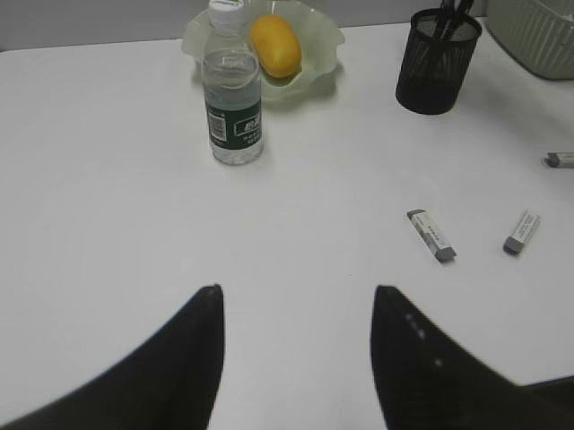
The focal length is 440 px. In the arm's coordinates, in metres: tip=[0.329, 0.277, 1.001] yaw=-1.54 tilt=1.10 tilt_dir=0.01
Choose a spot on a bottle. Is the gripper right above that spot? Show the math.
Bottle: pixel (230, 67)
Spot straight below the gripper: below the image
Offset right in the image: about -0.054 m
Offset up in the image: about 0.308 m
Image right, in the arm's axes = (cos(yaw), sin(yaw)) = (cos(-1.54), sin(-1.54)) = (0.031, -1.000)
Image up, in the arm's axes = (-sin(yaw), cos(yaw)) = (1.000, 0.031)
Move = offset right * image right + offset up * image up = -0.054 * (0.031, -1.000) + 0.308 * (1.000, 0.031) = (0.306, 0.064) m
Goal = tip + move = (0.329, 0.277) + (0.306, 0.064) = (0.635, 0.341) m
Distance to move = sqrt(0.306^2 + 0.064^2) = 0.313 m
Lined up (within 0.02 m)? 0.313 >= 0.02, so no
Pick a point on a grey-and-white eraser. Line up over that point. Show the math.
Grey-and-white eraser: pixel (517, 241)
Spot straight below the gripper: below the image
Offset right in the image: about 0.220 m
Offset up in the image: about 0.194 m
Image right, in the arm's axes = (cos(yaw), sin(yaw)) = (cos(-1.54), sin(-1.54)) = (0.031, -1.000)
Image up, in the arm's axes = (-sin(yaw), cos(yaw)) = (1.000, 0.031)
Move = offset right * image right + offset up * image up = 0.220 * (0.031, -1.000) + 0.194 * (1.000, 0.031) = (0.201, -0.214) m
Goal = tip + move = (0.329, 0.277) + (0.201, -0.214) = (0.530, 0.063) m
Distance to move = sqrt(0.201^2 + (-0.214)^2) = 0.294 m
Lined up before moving (within 0.02 m)? 0.294 >= 0.02, so no
